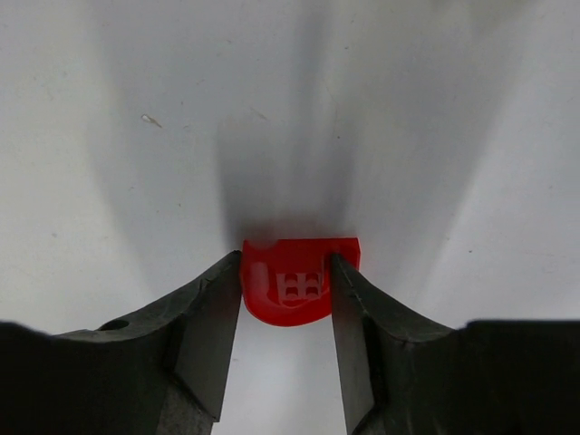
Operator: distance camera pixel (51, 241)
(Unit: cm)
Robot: 14.9
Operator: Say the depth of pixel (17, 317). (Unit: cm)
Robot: 18.2
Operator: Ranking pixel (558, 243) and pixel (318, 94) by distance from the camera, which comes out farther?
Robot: pixel (558, 243)
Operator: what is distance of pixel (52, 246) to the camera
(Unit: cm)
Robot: 15.1
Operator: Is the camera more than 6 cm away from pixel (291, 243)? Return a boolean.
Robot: true
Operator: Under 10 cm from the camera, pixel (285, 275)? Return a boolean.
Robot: false
